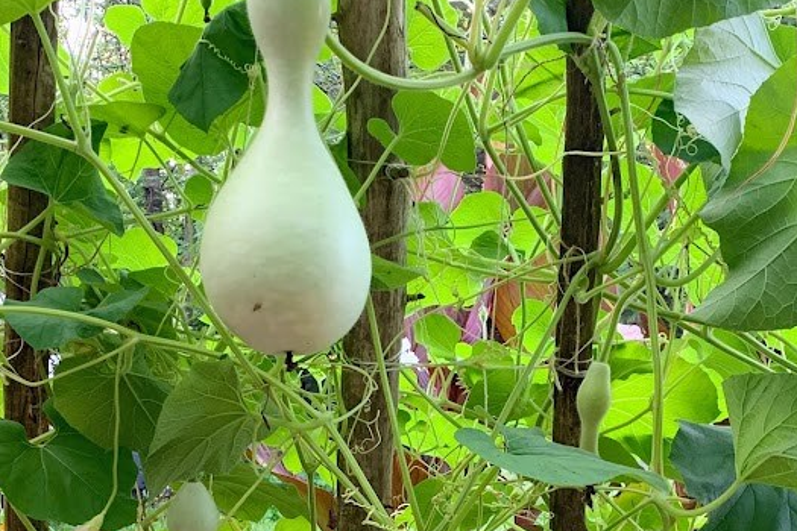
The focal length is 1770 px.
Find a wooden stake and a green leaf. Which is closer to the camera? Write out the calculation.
Wooden stake: pixel (567, 421), depth ≈ 242.8 cm
Green leaf: pixel (548, 458), depth ≈ 188.8 cm
Comparison: 188.8 < 242.8
Closer to the camera: green leaf
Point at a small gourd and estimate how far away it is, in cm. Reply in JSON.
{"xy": [286, 181], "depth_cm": 152.4}
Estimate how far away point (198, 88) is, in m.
2.24
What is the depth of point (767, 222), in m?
2.03
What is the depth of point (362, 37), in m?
2.58
